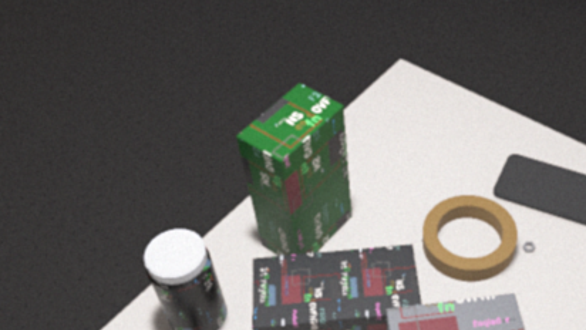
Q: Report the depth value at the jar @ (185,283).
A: From the viewpoint of this photo, the jar @ (185,283) is 0.77 meters away.
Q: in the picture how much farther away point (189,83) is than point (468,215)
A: In this image, point (189,83) is behind point (468,215) by roughly 1.35 meters.
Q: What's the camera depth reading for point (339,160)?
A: As far as I can tell, point (339,160) is 0.84 meters from the camera.
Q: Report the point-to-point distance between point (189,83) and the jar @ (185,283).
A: A string stretched from point (189,83) to the jar @ (185,283) would measure 1.54 meters.
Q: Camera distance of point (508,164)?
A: Point (508,164) sits 0.95 meters from the camera.
